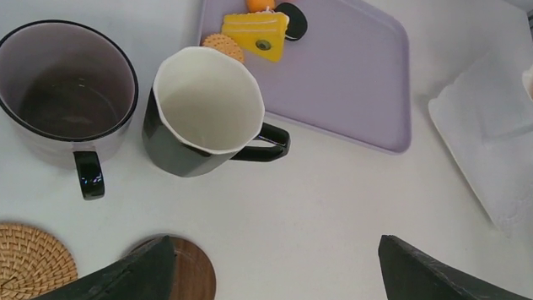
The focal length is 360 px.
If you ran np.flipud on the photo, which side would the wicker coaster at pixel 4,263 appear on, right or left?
Left

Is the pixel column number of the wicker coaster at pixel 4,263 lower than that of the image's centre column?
Yes

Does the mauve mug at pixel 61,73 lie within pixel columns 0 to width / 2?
Yes

